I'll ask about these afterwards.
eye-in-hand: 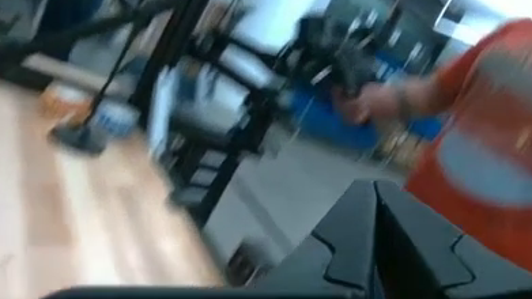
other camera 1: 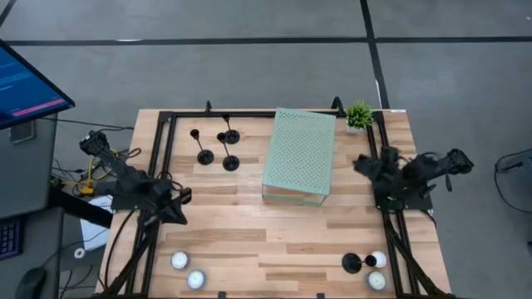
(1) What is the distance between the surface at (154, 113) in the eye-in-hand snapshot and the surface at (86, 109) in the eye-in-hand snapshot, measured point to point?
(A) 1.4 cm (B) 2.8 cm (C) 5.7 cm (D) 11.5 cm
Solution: D
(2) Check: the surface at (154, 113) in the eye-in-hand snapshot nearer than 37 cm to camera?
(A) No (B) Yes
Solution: A
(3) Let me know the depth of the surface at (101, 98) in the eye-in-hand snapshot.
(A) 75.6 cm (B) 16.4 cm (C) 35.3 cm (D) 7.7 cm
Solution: A
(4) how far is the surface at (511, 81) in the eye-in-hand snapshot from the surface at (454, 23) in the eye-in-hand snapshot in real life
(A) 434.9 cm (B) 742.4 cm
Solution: A
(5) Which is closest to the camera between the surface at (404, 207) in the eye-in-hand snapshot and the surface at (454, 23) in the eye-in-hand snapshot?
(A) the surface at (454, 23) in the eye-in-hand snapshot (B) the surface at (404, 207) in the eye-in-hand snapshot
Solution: B
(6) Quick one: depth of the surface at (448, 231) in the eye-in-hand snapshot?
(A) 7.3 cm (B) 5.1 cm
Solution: A
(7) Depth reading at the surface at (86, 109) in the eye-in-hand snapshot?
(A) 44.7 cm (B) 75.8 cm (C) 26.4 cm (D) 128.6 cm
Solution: B
